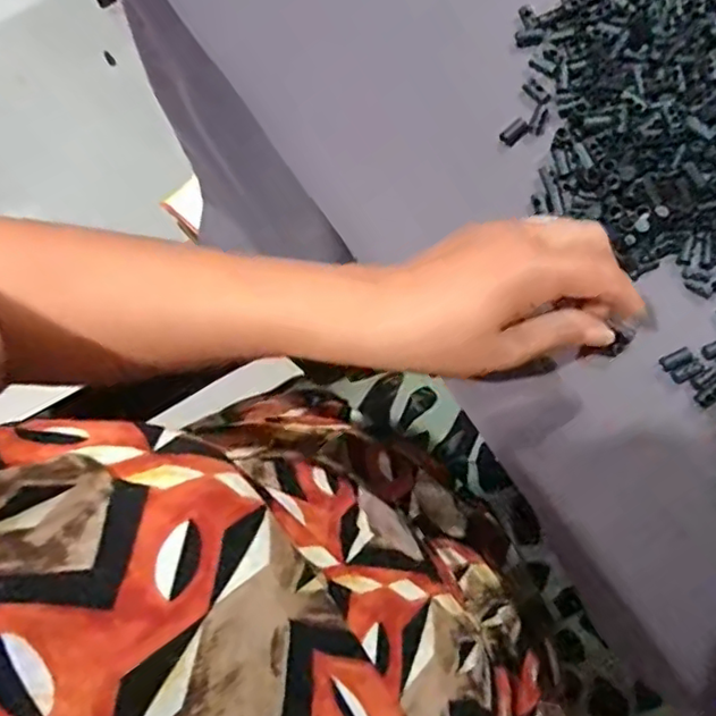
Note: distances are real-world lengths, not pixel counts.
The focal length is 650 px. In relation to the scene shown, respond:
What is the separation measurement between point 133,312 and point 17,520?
0.440 feet

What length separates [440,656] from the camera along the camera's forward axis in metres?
0.296

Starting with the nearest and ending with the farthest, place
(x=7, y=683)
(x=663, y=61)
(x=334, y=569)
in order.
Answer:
(x=7, y=683) → (x=334, y=569) → (x=663, y=61)

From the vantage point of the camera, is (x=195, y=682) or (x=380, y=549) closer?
(x=195, y=682)

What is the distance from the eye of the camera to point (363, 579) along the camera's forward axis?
0.984ft

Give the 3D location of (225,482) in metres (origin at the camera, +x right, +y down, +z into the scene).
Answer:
(-0.047, 0.047, 0.257)

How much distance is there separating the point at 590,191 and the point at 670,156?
2.01 inches

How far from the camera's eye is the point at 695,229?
0.372 m

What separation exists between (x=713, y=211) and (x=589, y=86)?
11.7 cm

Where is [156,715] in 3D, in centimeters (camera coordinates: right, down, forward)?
(-5.8, 10.7, 20.7)

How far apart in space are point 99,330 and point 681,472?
31.6 cm

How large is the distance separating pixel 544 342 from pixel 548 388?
0.194 feet

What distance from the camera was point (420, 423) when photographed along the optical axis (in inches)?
18.44

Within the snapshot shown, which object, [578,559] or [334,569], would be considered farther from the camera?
[578,559]

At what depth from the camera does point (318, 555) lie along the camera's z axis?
0.293 m

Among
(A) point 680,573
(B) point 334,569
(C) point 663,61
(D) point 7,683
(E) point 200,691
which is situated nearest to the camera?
(D) point 7,683

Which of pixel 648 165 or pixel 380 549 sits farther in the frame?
pixel 648 165

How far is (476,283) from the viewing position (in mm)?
295

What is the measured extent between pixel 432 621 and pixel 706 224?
0.916 ft

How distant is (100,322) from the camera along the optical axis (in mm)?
333

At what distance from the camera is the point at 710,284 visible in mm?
372

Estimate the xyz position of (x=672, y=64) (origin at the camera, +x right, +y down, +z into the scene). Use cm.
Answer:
(20.1, -18.8, 39.0)

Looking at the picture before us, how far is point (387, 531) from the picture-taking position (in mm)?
330
